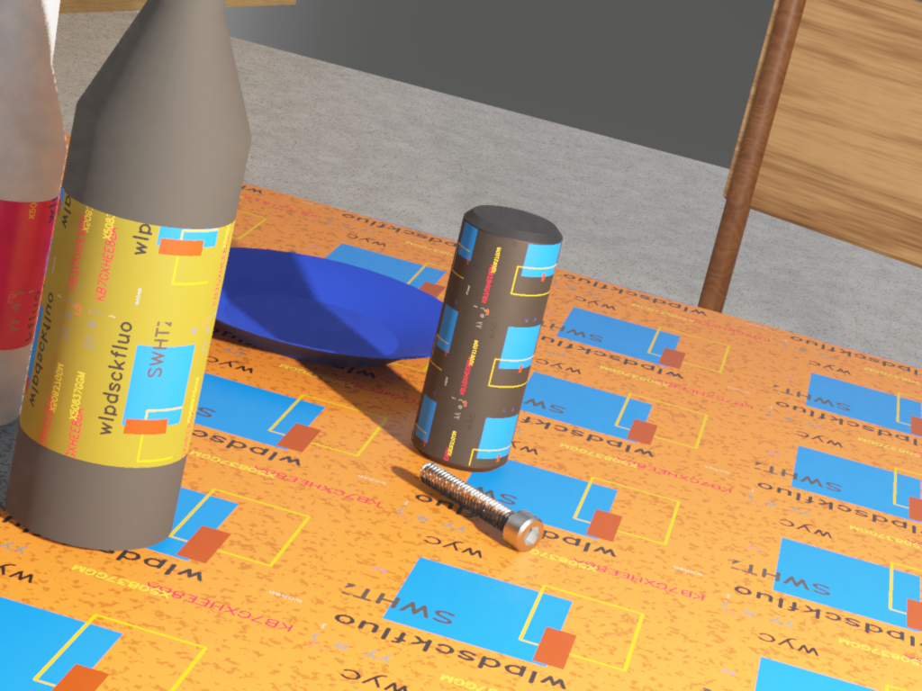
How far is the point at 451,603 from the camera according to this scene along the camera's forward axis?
103.5 centimetres

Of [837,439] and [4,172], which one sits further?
[837,439]

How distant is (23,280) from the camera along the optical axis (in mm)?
1085

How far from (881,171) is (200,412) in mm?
1353

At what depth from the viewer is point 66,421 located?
0.982 meters

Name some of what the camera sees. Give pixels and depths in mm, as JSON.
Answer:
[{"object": "can", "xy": [486, 337], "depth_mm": 1174}]

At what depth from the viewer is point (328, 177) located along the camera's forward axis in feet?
15.222

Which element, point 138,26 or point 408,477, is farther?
point 408,477

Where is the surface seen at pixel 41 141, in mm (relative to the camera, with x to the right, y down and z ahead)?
(-196, -95, 1065)

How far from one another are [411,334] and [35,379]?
420 millimetres

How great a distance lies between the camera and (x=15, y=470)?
1008 mm

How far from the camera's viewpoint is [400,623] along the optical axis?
100.2 centimetres

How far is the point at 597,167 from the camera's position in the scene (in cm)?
531.5

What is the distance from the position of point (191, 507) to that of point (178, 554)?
5.7cm

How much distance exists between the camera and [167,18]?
0.948 meters

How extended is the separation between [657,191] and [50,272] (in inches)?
169.28

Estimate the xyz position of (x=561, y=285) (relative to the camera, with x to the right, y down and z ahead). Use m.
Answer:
(0.070, -0.042, 1.594)

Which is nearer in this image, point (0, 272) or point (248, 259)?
point (0, 272)
